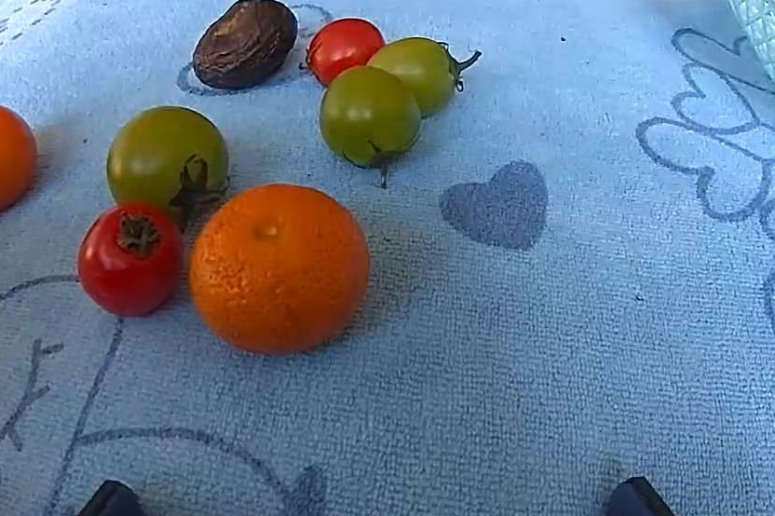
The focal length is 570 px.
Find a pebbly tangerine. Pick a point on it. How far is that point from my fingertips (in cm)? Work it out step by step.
Where the fingertips would meet: at (371, 485), depth ≈ 12.9 cm
Pebbly tangerine: at (279, 267), depth ≈ 11.2 cm
Ahead = object depth - fingertip depth = 11.2 - 12.9 = -1.7 cm
Right of the fingertips ≈ -1.8 cm
Down from the fingertips ≈ -4.8 cm
Total distance = √(ahead² + right² + down²) = √((-1.7)² + (-1.8)² + (-4.8)²) = 5.4 cm
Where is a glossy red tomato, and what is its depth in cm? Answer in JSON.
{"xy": [129, 257], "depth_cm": 12.5}
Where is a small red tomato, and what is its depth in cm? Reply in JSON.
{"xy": [343, 48], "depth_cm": 18.1}
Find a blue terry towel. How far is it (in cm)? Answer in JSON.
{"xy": [467, 369], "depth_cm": 12.8}
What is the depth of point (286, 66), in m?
0.21
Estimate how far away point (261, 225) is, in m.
0.11
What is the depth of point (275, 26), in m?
0.18
